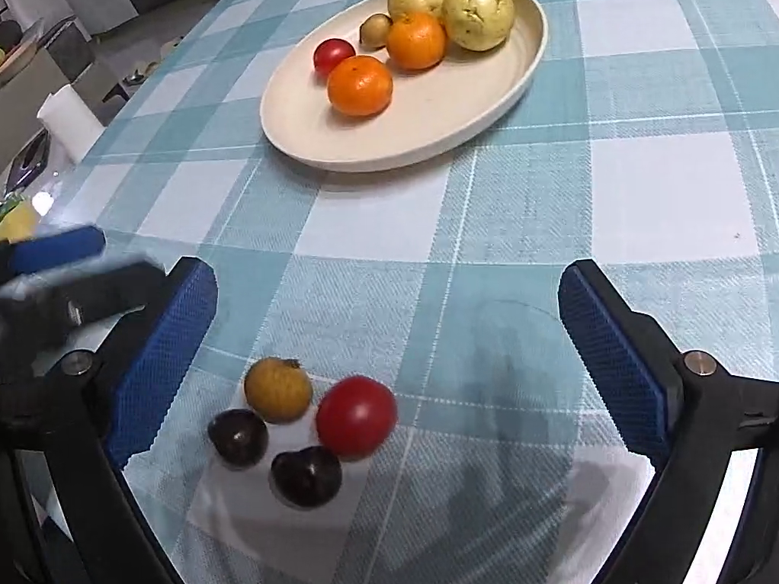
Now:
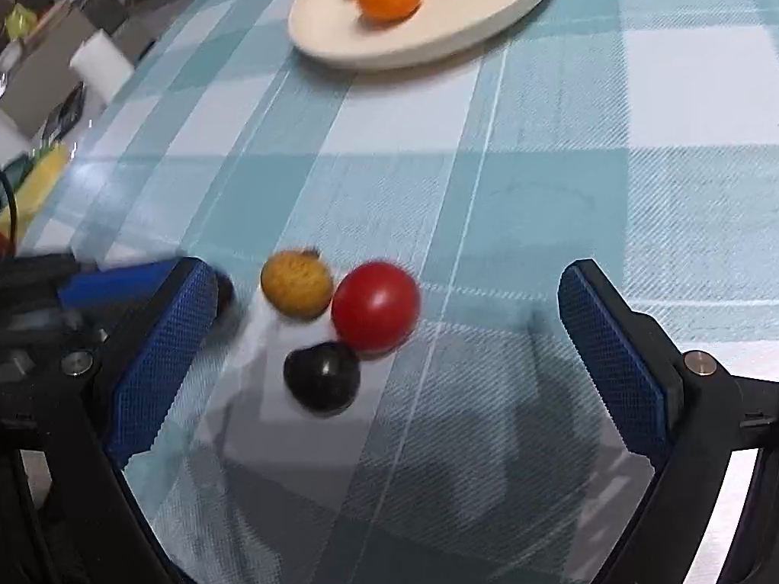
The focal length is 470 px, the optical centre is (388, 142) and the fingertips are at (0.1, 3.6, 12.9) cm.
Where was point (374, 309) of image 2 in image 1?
[355, 421]
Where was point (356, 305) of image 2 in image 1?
[337, 416]
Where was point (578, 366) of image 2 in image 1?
[539, 469]
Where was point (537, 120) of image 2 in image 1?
[505, 232]
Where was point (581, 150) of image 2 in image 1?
[546, 265]
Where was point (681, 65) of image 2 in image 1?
[645, 177]
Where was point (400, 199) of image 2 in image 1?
[373, 309]
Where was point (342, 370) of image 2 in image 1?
[325, 470]
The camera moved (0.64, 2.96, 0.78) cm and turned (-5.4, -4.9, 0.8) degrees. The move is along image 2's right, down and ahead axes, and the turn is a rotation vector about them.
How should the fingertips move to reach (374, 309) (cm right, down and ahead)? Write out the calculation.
In image 1: (355, 421)
Lens distortion: too large to triangulate
Estimated depth ≈ 13.7 cm
Right of the camera ≈ -0.4 cm
Down from the camera ≈ 5.1 cm
From the fingertips = (right, down, depth) - fingertips = (-0.4, 5.1, 13.7) - (0.1, 3.6, 12.9) = (-0.5, 1.5, 0.8) cm
Between the fingers? maybe
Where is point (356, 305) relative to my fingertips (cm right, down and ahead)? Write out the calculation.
In image 1: (337, 416)
Lens distortion: too large to triangulate
Estimated depth ≈ 13.8 cm
Right of the camera ≈ -1.0 cm
Down from the camera ≈ 5.0 cm
From the fingertips = (right, down, depth) - fingertips = (-1.0, 5.0, 13.8) - (0.1, 3.6, 12.9) = (-1.1, 1.4, 0.9) cm
Between the fingers? maybe
